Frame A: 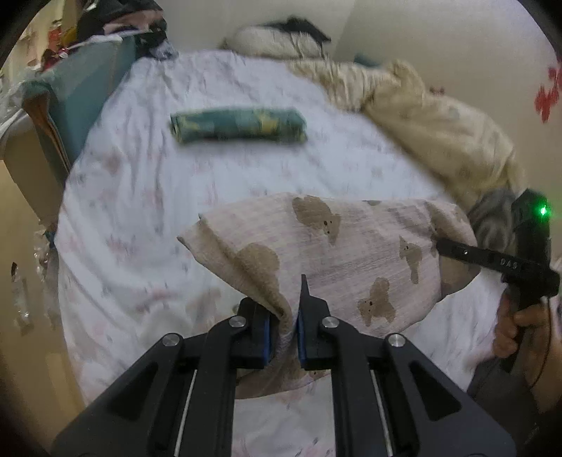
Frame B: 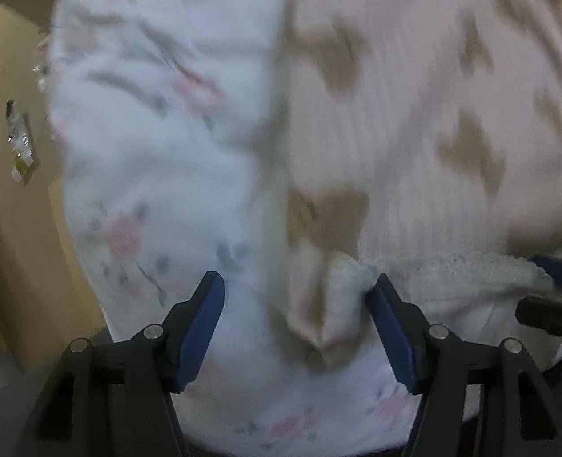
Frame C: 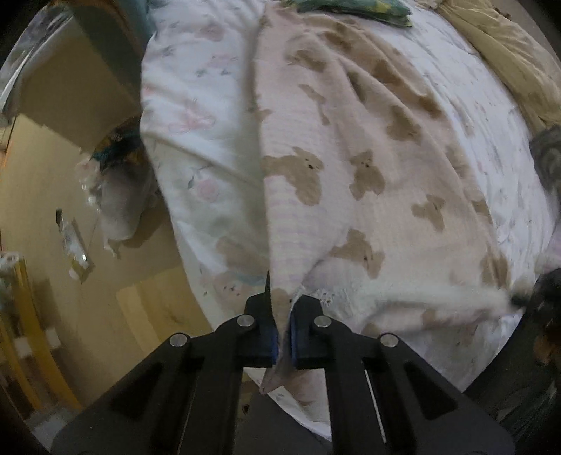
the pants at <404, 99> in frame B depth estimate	10.2cm.
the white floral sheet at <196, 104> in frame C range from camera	18.0cm.
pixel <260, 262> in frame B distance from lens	11.9cm.
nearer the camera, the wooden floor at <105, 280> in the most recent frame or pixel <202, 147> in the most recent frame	Pixel <202, 147> in the most recent frame.
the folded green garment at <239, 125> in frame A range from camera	40.4cm.
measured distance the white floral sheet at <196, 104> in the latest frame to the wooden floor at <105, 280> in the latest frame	72.8cm.
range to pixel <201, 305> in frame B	9.3cm.
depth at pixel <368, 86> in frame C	19.8cm.
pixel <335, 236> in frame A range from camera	13.1cm.
